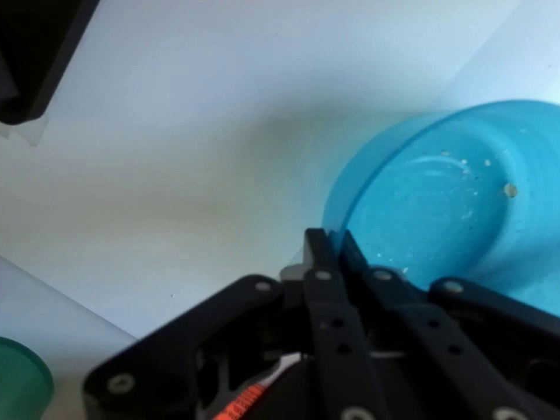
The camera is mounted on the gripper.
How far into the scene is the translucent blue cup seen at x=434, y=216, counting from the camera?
roughly 8.1 inches

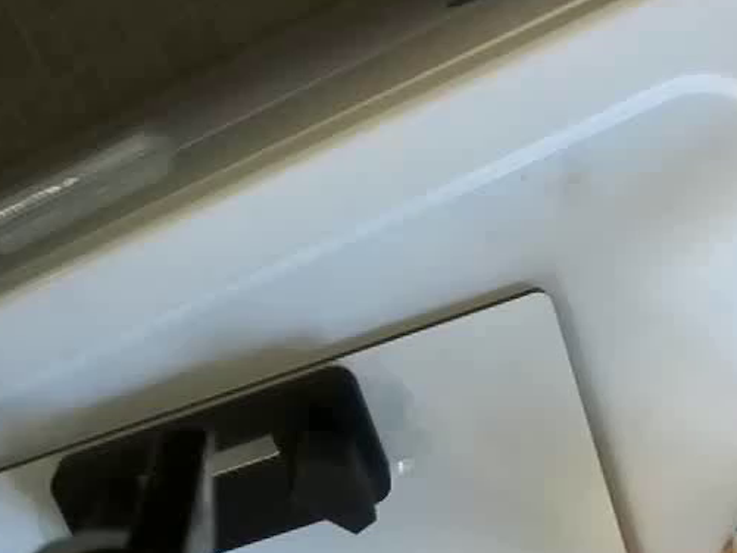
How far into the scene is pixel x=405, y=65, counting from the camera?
roughly 19.3 inches

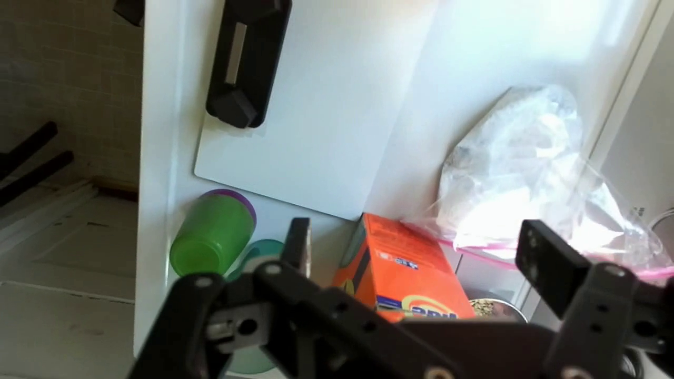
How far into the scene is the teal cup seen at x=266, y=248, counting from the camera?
roughly 18.0 inches

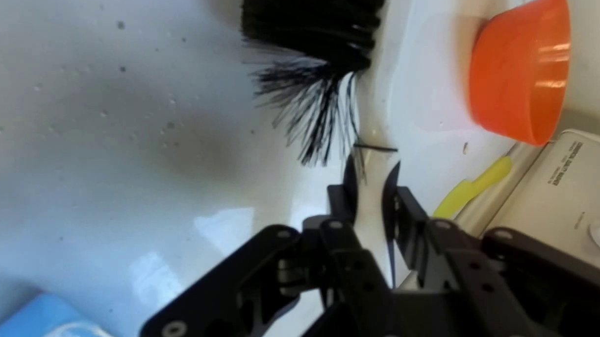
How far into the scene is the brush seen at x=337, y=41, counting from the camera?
roughly 5.9 inches

